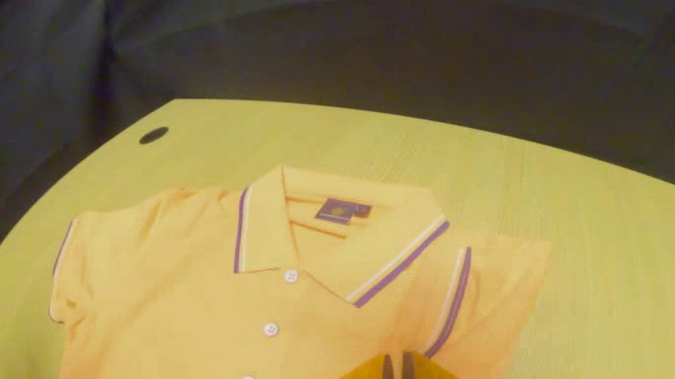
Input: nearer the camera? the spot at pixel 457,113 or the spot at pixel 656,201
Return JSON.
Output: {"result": "spot at pixel 656,201"}
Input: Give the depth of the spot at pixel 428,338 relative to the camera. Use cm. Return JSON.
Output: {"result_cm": 16.4}
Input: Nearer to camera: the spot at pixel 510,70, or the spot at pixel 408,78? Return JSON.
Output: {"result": "spot at pixel 510,70"}
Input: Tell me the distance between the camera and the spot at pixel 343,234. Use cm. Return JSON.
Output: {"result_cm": 24.8}
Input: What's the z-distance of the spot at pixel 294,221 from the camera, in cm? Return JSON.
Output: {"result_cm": 26.8}
